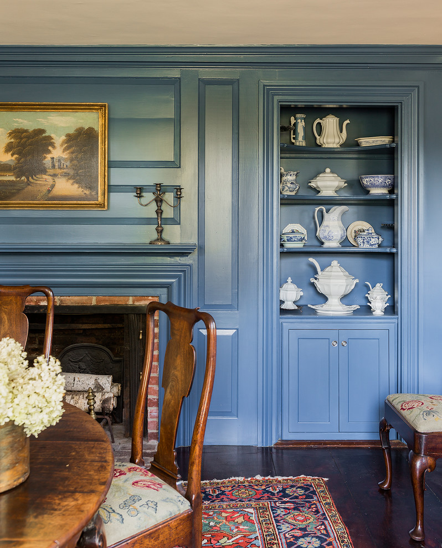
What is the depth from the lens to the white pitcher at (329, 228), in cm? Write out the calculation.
Edge pixels: (335, 206), (335, 246)
Physical span parallel to the image plane: about 30.1 cm
Span in pixels = 246 - 206 = 40 px
Focal length: about 470 px
Depth = focal length * physical span / span in pixels = 470 * 30.1 / 40 = 353.7 cm
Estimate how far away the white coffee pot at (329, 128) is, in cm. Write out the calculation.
Edge pixels: (313, 122), (349, 122)
Physical span parallel to the image plane: about 26.7 cm
Span in pixels = 349 - 313 = 36 px
Depth = focal length * physical span / span in pixels = 470 * 26.7 / 36 = 348.6 cm
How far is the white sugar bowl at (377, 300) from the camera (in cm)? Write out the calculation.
Edge pixels: (377, 283), (377, 315)
Physical span parallel to the image plane: about 22.7 cm
Span in pixels = 315 - 283 = 32 px
Depth = focal length * physical span / span in pixels = 470 * 22.7 / 32 = 333.4 cm
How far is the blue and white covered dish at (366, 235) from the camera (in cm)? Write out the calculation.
Edge pixels: (354, 238), (383, 238)
Physical span parallel to the image plane: about 21.0 cm
Span in pixels = 383 - 354 = 29 px
Depth = focal length * physical span / span in pixels = 470 * 21.0 / 29 = 340.3 cm
